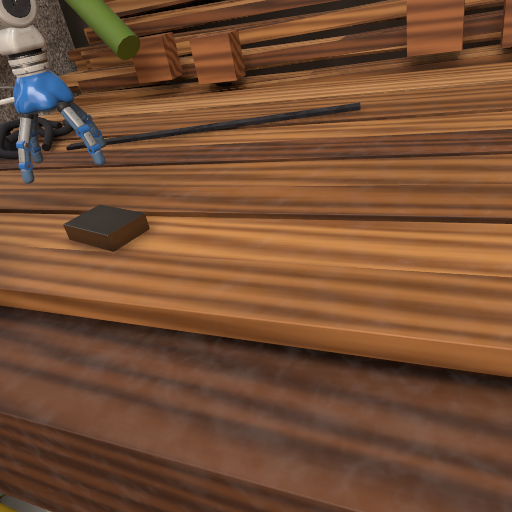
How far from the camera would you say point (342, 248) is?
68.9 centimetres

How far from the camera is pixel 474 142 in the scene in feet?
3.09

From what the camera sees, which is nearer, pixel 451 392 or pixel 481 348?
pixel 481 348

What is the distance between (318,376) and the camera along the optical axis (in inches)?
22.38

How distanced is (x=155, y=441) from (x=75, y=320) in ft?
1.06

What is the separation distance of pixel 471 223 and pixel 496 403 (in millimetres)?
291

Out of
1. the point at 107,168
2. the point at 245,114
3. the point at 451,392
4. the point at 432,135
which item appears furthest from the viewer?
the point at 245,114

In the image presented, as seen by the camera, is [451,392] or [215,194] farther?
[215,194]

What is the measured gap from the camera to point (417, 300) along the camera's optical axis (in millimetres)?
549

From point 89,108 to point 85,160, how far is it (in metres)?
0.94

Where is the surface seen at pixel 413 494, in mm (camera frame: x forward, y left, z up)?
(425, -146, -221)

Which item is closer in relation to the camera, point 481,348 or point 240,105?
point 481,348

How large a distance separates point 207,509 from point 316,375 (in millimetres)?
201

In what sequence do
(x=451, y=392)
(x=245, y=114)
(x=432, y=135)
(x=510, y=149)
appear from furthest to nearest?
(x=245, y=114) → (x=432, y=135) → (x=510, y=149) → (x=451, y=392)

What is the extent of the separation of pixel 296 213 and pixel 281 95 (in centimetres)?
97.1

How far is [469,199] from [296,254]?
0.982 ft

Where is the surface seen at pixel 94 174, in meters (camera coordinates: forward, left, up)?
(1.236, 0.436, 0.220)

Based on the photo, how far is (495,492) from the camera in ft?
1.36

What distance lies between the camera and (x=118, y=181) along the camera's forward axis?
114.9 cm

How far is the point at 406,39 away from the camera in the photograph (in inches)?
69.37

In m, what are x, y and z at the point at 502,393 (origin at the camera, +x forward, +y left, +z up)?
(0.501, -0.269, -0.150)

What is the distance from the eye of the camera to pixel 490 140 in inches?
36.87

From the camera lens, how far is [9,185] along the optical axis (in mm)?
1289
